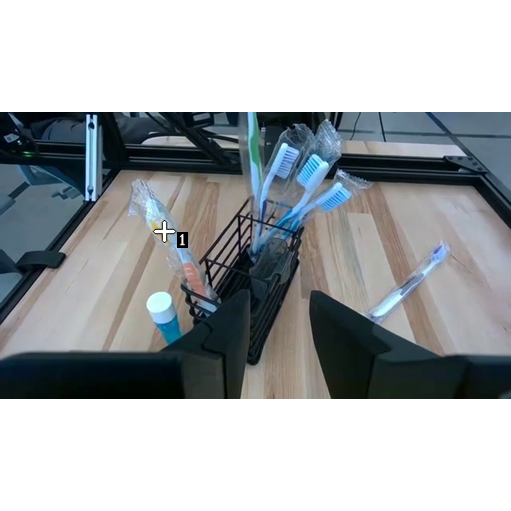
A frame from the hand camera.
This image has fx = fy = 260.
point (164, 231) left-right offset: left 2.7 in
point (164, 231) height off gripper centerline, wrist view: up 0.5 in
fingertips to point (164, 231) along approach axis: 2.5 in
